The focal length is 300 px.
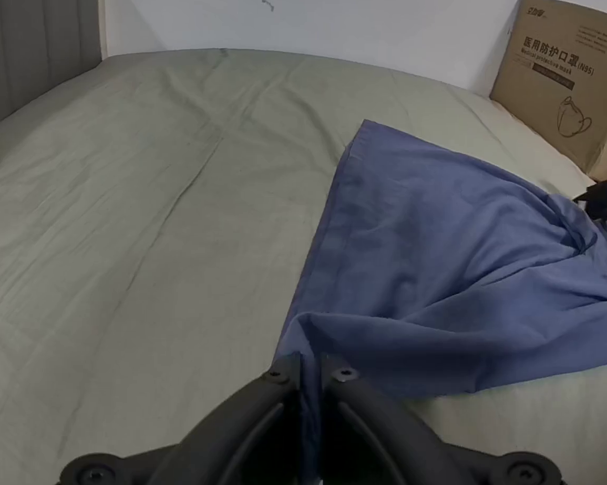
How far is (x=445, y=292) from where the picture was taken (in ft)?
0.654

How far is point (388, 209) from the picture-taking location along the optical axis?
272 mm

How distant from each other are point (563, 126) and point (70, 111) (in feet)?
4.199

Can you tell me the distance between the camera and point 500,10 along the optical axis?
0.745 metres

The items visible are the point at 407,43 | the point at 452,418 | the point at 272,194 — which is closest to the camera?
the point at 452,418

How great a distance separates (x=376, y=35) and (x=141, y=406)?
1146mm

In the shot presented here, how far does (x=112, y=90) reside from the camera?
485 mm

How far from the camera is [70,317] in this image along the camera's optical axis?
0.528 feet

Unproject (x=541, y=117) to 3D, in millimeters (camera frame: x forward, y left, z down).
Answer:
(748, -812, -422)

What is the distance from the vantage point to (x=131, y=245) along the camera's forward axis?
21.4 cm

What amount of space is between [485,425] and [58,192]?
0.428m

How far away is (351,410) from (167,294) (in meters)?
0.157

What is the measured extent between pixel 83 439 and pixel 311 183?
0.934ft

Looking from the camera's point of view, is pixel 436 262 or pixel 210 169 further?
pixel 210 169

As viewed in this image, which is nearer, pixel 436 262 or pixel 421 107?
pixel 436 262

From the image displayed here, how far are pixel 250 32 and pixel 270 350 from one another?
3.401 ft

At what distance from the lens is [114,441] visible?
11.5 cm

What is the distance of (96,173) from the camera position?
0.278 m

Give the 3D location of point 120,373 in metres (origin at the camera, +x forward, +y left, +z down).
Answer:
(0.143, 0.107, 0.078)

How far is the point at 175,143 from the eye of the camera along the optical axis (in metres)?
0.335

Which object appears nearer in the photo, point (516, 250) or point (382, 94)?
point (516, 250)

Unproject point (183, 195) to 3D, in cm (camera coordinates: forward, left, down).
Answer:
(26.4, 11.3, -4.4)

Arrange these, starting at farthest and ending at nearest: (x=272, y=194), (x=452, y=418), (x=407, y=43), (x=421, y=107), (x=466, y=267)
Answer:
(x=407, y=43), (x=421, y=107), (x=272, y=194), (x=466, y=267), (x=452, y=418)
